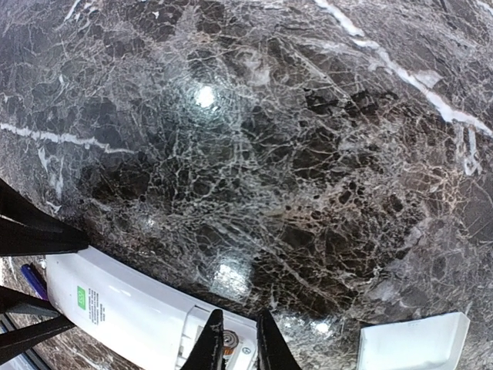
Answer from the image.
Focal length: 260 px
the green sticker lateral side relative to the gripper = Left
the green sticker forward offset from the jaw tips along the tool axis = 2.2 centimeters
